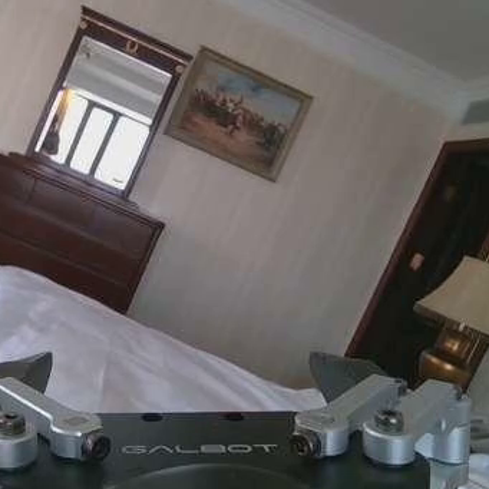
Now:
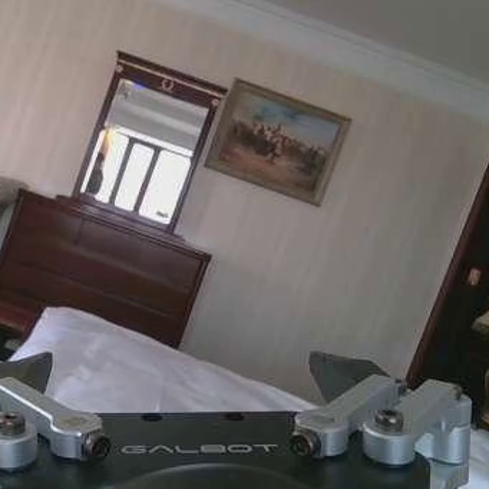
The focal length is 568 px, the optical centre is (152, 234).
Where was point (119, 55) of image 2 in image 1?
[84, 10]
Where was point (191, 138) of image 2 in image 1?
[151, 105]
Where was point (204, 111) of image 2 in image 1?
[167, 77]
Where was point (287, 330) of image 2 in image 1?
[234, 303]
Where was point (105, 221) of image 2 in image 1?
[59, 182]
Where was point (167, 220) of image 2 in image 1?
[122, 185]
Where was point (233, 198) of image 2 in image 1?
[190, 168]
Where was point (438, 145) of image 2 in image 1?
[394, 130]
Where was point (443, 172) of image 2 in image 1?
[397, 158]
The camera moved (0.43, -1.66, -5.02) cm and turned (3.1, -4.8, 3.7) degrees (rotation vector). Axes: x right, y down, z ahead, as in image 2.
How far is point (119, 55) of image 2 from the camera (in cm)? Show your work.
In image 1: (84, 10)
Lens distortion: small
Without the rotation = (84, 10) rotated by (-3.1, 4.8, -3.7) degrees = (120, 49)
Parallax in y = 49 - 55 = -6 px, too small to triangulate
Estimated depth ≈ 356.6 cm
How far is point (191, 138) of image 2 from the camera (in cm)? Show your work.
In image 1: (151, 105)
Lens distortion: small
Without the rotation = (151, 105) rotated by (-3.1, 4.8, -3.7) degrees = (191, 135)
Parallax in y = 135 - 138 = -3 px, too small to triangulate
Estimated depth ≈ 366.2 cm
